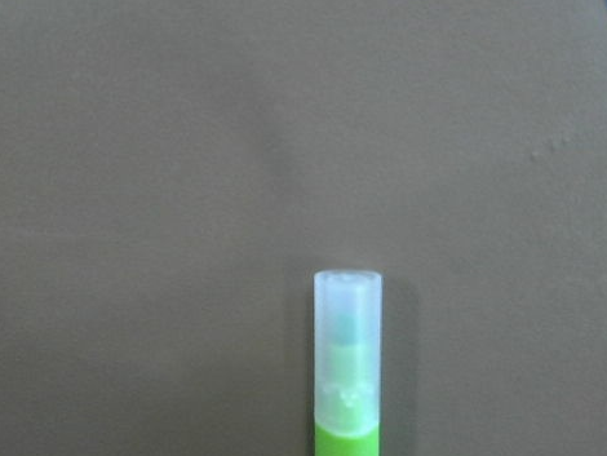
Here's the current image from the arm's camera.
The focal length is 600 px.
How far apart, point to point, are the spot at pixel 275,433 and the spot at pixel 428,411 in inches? 1.6 in.
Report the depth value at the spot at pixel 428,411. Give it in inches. 6.1 in.
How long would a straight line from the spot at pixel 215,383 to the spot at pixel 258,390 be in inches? 0.4 in.
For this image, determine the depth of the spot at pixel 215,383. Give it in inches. 6.0 in.
